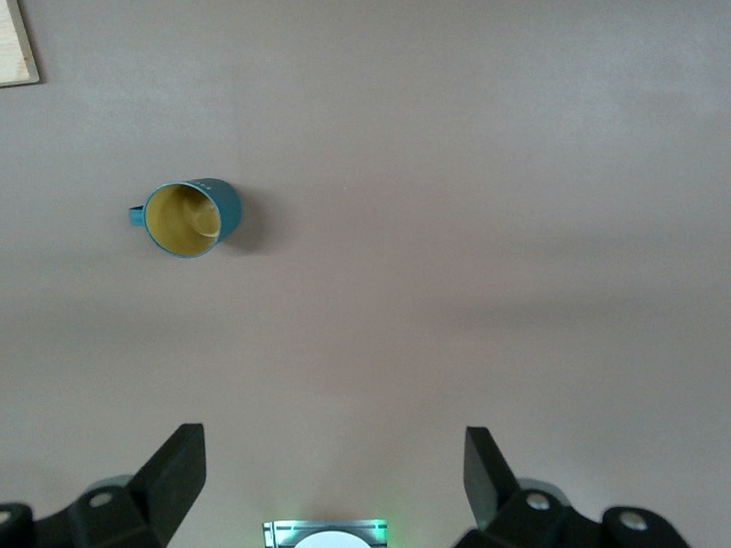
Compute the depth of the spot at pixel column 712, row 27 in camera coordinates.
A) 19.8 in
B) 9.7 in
A
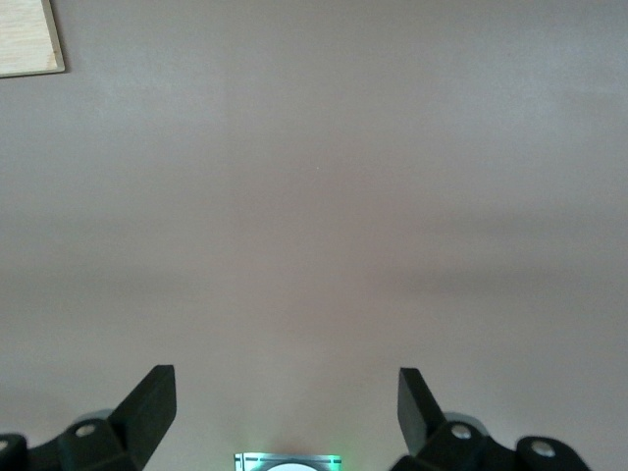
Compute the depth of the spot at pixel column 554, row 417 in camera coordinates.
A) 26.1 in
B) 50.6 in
A
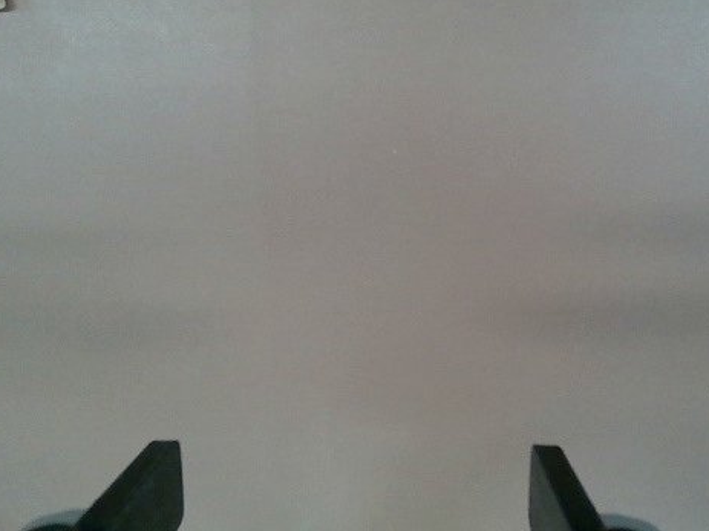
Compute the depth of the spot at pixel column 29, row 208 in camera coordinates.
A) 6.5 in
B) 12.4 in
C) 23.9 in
C
